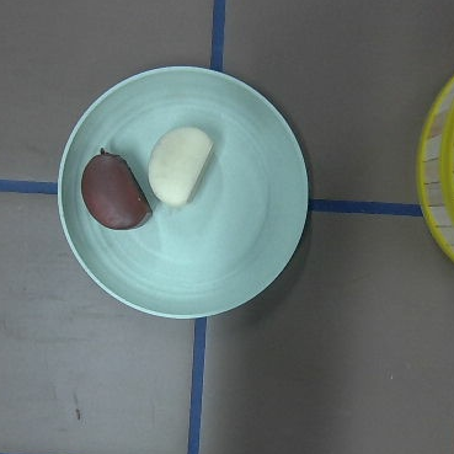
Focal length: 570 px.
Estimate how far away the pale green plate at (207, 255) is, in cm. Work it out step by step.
Physical size ≈ 19.7 cm
Edges: (182, 67), (182, 316)
Size in the image = 316 - 67 = 249 px
Distance from the camera = focal length · physical size / size in the image = 570 · 19.7 / 249 = 45.1 cm
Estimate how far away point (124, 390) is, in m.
0.497
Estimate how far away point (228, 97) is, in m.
0.455
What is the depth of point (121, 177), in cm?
43.6
